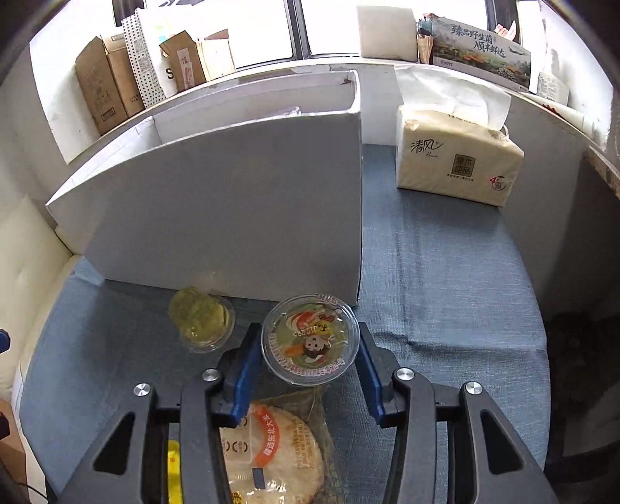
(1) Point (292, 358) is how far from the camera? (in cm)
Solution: 10.2 cm.
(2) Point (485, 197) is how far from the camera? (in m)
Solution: 0.194 m.
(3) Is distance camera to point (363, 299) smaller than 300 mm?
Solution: Yes.
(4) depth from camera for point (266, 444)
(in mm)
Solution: 90 mm.
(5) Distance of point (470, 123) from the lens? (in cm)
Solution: 16.3 cm.
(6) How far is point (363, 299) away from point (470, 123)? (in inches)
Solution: 8.2 in.
